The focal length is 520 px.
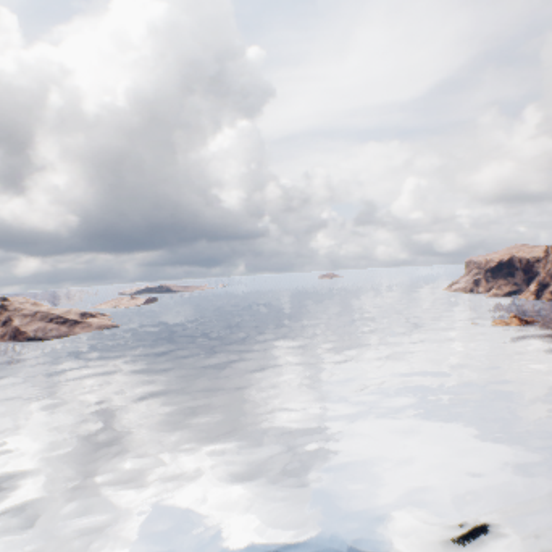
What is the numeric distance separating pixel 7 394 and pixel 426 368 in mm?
60108

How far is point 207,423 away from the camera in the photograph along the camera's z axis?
174ft

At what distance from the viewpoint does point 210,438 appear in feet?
159

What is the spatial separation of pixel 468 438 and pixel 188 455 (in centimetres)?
2511

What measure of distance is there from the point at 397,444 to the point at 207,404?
2572cm

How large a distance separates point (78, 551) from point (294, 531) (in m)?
13.4

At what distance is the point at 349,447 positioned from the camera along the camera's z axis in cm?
4354

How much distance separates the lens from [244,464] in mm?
41461

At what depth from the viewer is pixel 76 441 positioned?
164ft

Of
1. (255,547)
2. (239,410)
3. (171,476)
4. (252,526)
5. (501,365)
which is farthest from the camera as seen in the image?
(501,365)

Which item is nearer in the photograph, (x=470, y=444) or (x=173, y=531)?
(x=173, y=531)

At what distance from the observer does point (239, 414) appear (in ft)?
183

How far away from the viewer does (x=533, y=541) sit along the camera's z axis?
27.2 m

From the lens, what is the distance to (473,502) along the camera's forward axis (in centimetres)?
3212

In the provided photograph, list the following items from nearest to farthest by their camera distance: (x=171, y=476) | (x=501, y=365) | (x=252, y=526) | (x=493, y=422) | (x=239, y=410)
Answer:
(x=252, y=526) → (x=171, y=476) → (x=493, y=422) → (x=239, y=410) → (x=501, y=365)

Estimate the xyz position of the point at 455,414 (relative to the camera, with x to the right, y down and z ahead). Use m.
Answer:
(18.39, 14.33, 50.88)

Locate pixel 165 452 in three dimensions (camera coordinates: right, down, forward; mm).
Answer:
(-10159, 16335, 45232)

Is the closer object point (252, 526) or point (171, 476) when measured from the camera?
point (252, 526)

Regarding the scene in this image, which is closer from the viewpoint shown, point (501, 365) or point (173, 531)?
point (173, 531)

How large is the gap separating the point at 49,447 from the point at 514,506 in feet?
137

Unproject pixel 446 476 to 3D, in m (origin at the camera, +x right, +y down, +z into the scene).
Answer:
(12.71, 15.11, 36.34)

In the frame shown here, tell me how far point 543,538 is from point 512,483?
23.9ft

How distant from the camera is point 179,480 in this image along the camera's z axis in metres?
39.0
